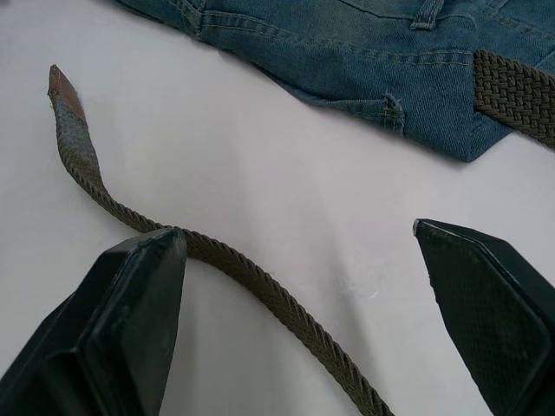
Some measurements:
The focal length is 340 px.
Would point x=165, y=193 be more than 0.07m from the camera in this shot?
Yes
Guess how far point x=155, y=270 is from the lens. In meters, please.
0.073m
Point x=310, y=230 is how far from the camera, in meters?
0.166m
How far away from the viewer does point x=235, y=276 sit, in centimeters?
14.2cm
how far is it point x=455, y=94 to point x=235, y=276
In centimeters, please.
16.0cm
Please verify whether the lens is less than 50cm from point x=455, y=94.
Yes
